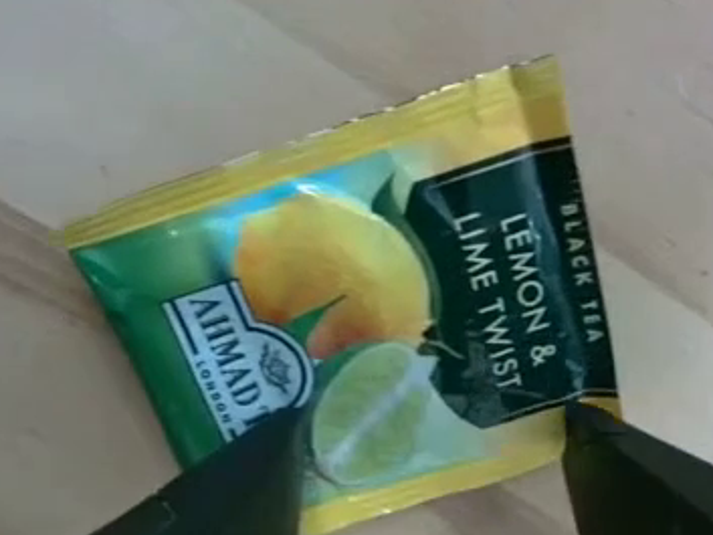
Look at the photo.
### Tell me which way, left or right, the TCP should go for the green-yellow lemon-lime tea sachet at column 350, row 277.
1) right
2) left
2

